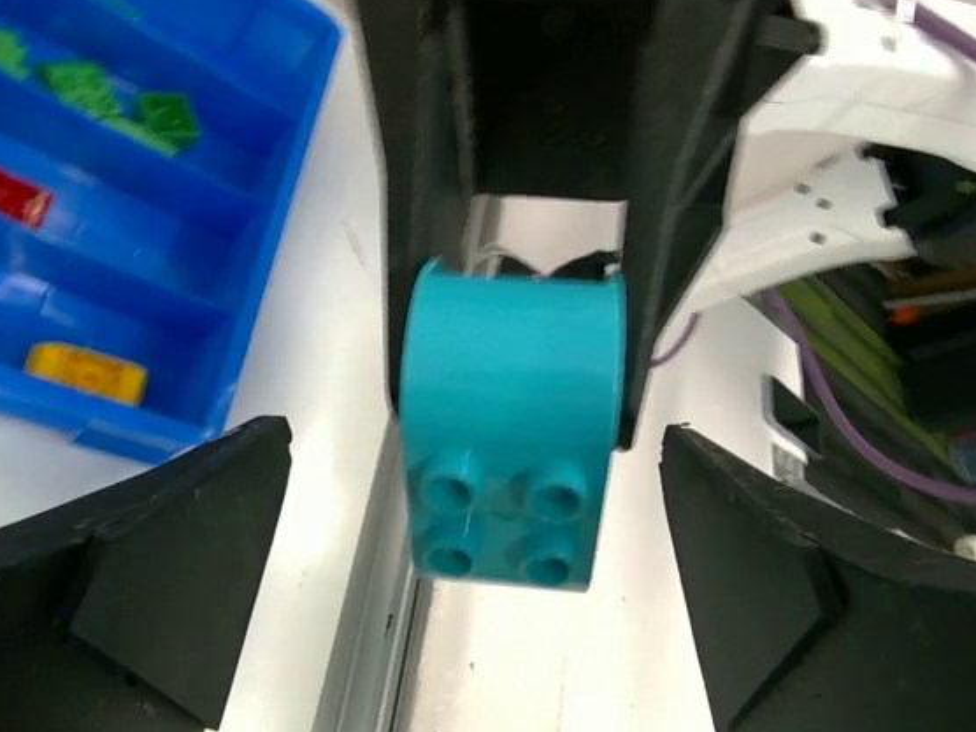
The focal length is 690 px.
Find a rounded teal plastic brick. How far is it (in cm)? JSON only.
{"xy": [513, 425], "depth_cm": 10.3}
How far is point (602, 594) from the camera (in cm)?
63.8
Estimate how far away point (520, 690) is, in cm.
53.7
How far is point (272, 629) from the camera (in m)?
0.43
